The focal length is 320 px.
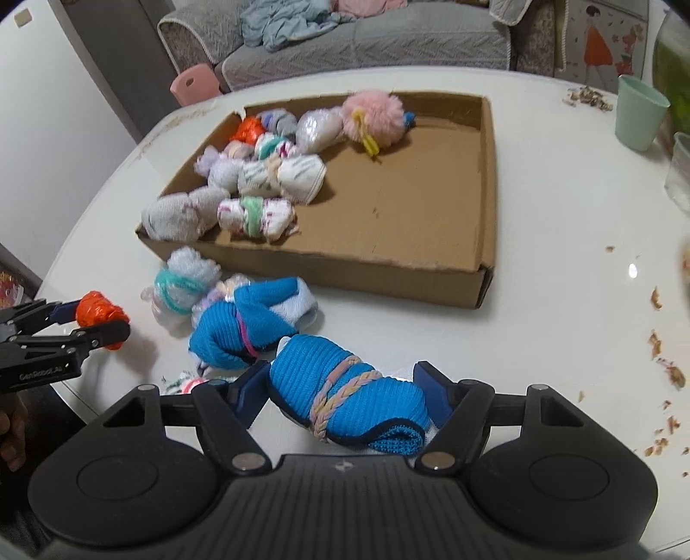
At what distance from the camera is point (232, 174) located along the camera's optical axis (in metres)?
0.304

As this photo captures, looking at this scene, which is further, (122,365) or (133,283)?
(133,283)

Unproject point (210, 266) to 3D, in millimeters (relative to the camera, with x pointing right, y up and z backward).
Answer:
(-107, 21, -237)

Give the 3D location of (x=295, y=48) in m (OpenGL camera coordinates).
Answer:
(-0.192, 0.936, -0.943)

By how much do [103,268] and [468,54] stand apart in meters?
1.198

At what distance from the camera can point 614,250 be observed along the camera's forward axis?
195 mm

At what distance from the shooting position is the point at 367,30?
87.0 centimetres

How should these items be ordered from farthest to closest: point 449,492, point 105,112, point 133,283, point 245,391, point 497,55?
point 105,112 > point 497,55 > point 133,283 > point 245,391 > point 449,492

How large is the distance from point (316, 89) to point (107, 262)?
1.349ft

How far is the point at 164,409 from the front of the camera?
79mm

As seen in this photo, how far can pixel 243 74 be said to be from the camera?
1.052m

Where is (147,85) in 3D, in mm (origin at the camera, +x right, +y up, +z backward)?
(-1351, 1419, -1521)

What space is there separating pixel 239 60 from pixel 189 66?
0.857 feet

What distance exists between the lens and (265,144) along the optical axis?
0.312 m

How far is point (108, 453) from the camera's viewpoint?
1.84 inches

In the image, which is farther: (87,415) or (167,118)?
(167,118)

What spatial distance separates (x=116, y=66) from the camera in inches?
51.55

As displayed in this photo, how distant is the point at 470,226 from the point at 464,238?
1.3 centimetres

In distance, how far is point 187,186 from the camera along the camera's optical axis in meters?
0.320

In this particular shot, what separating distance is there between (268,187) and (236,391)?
0.749 ft

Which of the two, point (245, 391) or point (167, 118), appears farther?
point (167, 118)

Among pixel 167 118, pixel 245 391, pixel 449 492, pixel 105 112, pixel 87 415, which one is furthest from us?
pixel 105 112

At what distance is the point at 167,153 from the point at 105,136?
3.702ft
